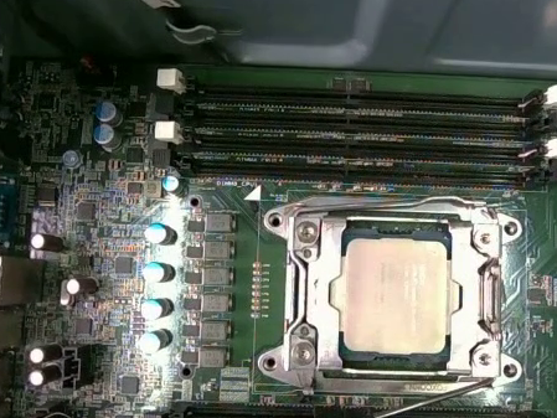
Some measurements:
For this image, determine the depth of pixel 403,303. Measure in cm.
18.0 centimeters
What's the range from the camera to the cpu cover at 316,288, in cm?
18.4 centimeters
Find the distance between pixel 319,256 and the camera. Measure in cm.
18.8 centimeters
Tell me how far into the scene pixel 462,13 sits, measured from the camera. Measure in cm.
15.9 centimeters
i need the depth for pixel 153,277
Measure in cm.
18.6 centimeters
Find the real distance, not the image one, between the cpu cover at 316,288 and pixel 376,320. Measure in cm.
2.5 centimeters
Pixel 406,293 from pixel 403,303, distance, in cm?
0.4 centimeters
